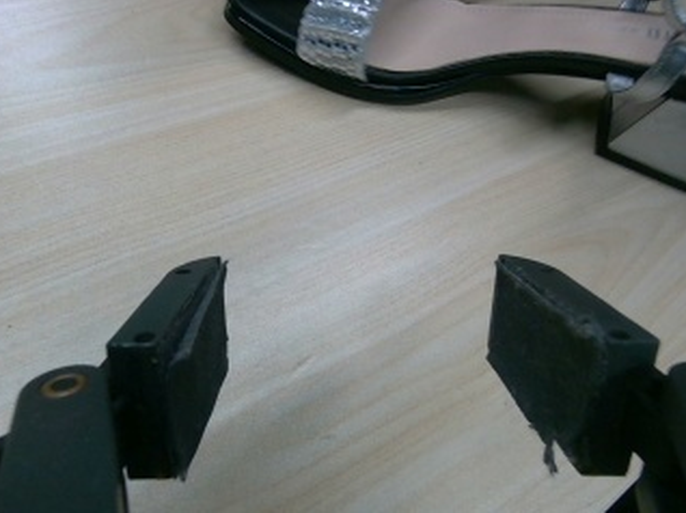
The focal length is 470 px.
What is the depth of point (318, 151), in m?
0.199
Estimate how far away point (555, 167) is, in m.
0.224
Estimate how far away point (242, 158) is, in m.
0.189
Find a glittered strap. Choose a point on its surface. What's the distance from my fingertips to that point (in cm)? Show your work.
Where the fingertips would meet: pixel (363, 285), depth ~ 11.4 cm
Glittered strap: pixel (337, 22), depth ~ 20.3 cm
Forward = object depth - fingertip depth = 20.3 - 11.4 = 8.9 cm
Right of the fingertips ~ -0.4 cm
Down from the fingertips ~ -10.8 cm
Distance = sqrt(forward**2 + right**2 + down**2) = sqrt(8.9**2 + (-0.4)**2 + (-10.8)**2) = 14.0 cm
